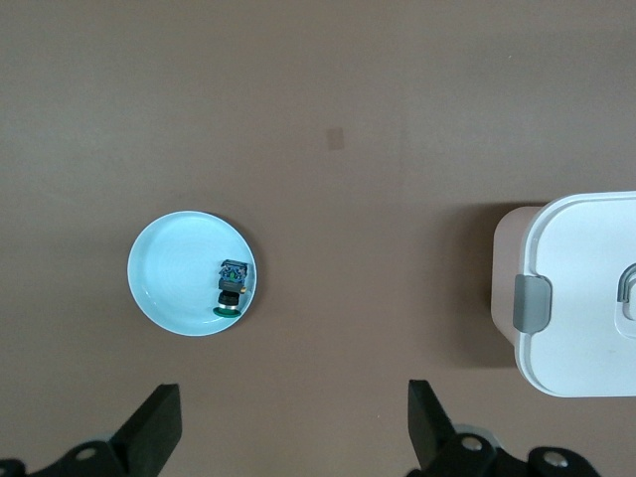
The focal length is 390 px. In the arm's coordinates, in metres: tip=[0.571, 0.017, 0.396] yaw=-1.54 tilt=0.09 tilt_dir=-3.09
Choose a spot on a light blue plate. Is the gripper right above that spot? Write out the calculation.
Light blue plate: at (180, 252)
Where the gripper would land: (313, 237)
Error right in the picture: about -0.196 m
Error up in the picture: about -0.018 m
Picture right, in the arm's axes = (cos(yaw), sin(yaw)) = (cos(-1.54), sin(-1.54)) = (0.031, -1.000)
Picture up, in the arm's axes = (-sin(yaw), cos(yaw)) = (1.000, 0.031)
Move = error right * picture right + error up * picture up = -0.196 * (0.031, -1.000) + (-0.018) * (1.000, 0.031) = (-0.024, 0.195) m
Target = tip + move = (0.571, 0.017) + (-0.024, 0.195) = (0.547, 0.212) m
Distance to move = sqrt((-0.024)^2 + 0.195^2) = 0.196 m
Lined up (within 0.02 m)? 0.196 >= 0.02, so no
